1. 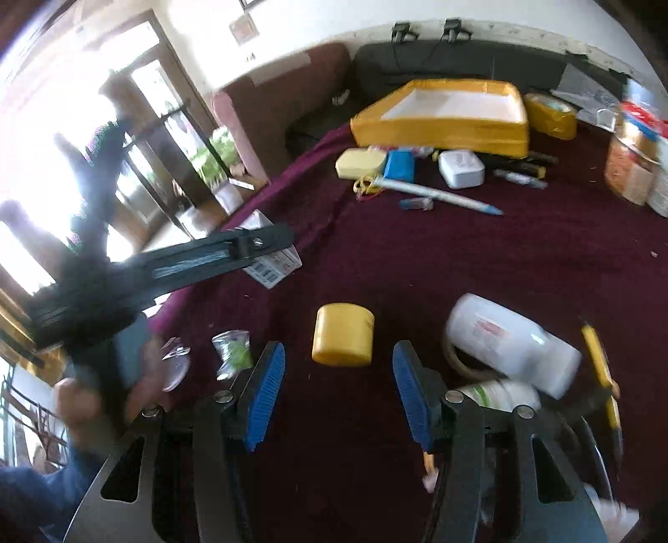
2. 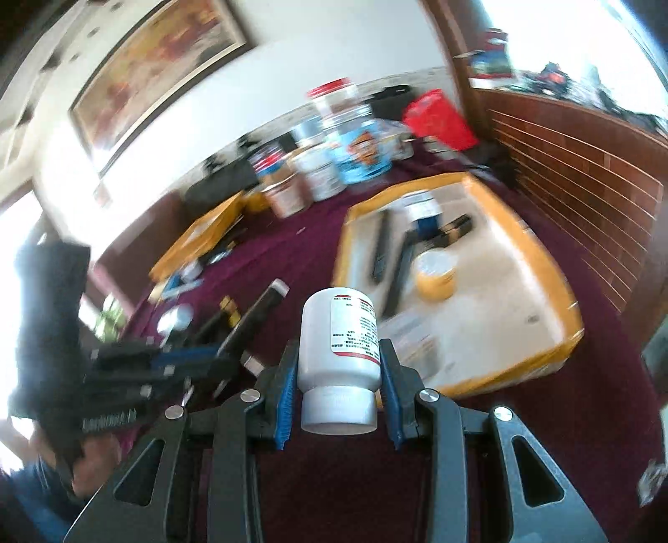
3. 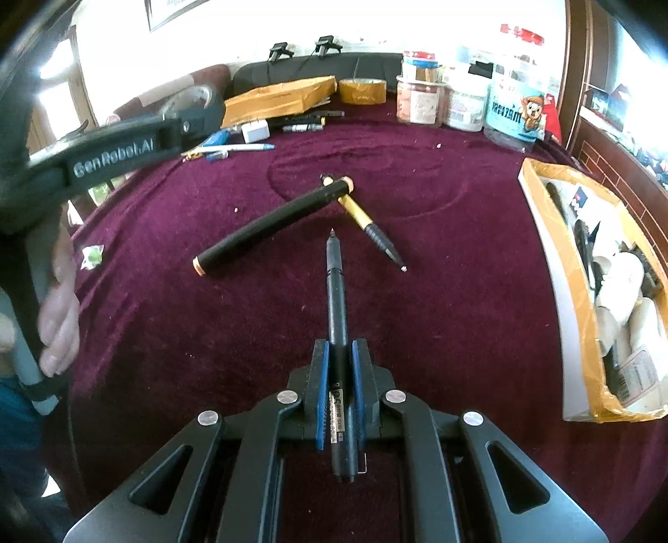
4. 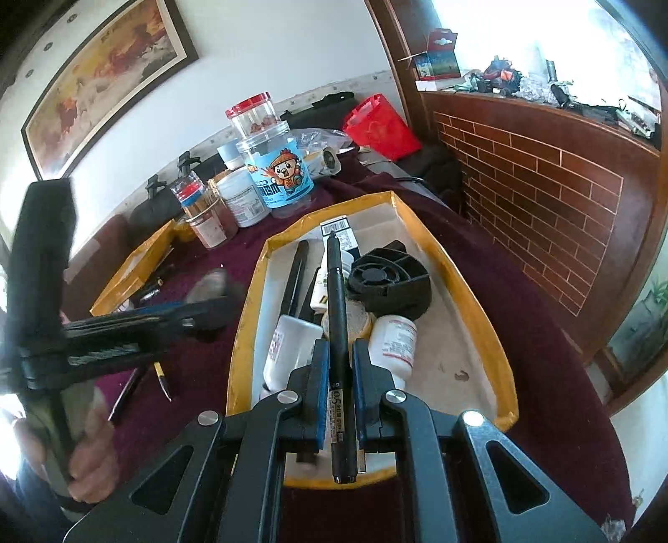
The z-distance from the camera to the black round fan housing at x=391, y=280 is 198 mm.
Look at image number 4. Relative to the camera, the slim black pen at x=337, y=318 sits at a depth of 121 mm.
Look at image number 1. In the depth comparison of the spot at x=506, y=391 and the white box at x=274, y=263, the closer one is the spot at x=506, y=391.
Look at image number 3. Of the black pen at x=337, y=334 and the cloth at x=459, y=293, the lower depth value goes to the black pen.
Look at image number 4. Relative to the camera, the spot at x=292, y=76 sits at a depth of 1232 mm.
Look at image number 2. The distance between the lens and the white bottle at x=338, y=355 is 92 mm.
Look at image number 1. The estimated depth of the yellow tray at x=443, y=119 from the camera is 226 mm.
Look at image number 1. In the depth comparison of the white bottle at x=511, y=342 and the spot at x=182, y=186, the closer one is the white bottle at x=511, y=342.
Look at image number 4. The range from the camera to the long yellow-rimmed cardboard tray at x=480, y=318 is 144 mm.
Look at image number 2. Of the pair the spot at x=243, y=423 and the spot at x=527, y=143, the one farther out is the spot at x=527, y=143.
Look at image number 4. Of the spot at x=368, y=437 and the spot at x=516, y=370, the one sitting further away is the spot at x=516, y=370.
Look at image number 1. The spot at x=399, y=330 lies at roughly 179 mm from the camera.
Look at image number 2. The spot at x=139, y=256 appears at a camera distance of 1264 mm.
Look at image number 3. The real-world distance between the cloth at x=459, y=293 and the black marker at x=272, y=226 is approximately 143 mm.
